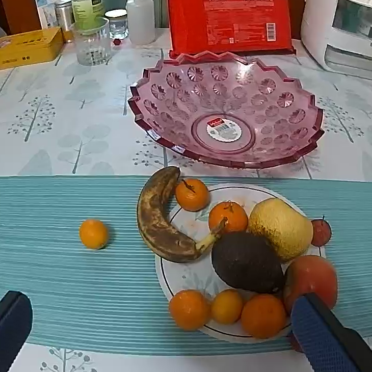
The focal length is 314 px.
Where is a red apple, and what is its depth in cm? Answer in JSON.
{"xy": [313, 276], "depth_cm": 26.8}
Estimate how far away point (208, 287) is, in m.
0.326
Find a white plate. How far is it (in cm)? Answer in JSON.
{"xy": [185, 276], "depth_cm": 33.4}
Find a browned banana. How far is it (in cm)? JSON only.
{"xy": [154, 217], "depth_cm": 34.2}
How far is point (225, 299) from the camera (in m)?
0.292
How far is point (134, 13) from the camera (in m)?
0.595
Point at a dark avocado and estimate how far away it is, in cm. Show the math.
Location: (243, 261)
Opposite edges: (247, 292), (249, 232)
Size in the image = √((249 - 247)² + (292 - 232)²) = 60 px
Real size ≈ 6.0 cm
Depth = focal length · real size / size in the image = 314 · 6.0 / 60 = 31.4 cm
